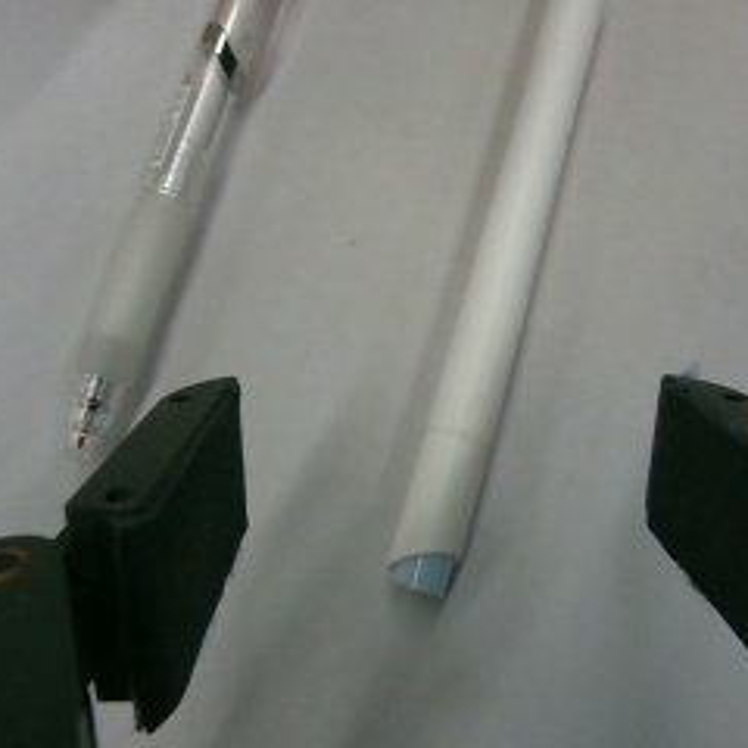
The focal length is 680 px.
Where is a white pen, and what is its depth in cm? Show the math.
Pixel: (151, 250)
Edges: (130, 211), (191, 235)
Size in the image = √((191 − 130)² + (235 − 211)²) = 66 px
Physical size ≈ 1.3 cm
Depth = focal length × physical size / size in the image = 680 × 1.3 / 66 = 13.4 cm
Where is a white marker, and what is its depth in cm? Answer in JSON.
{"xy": [453, 447], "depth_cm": 12.7}
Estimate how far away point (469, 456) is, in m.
0.127
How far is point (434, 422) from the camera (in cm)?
13.1
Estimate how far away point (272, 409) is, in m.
0.138
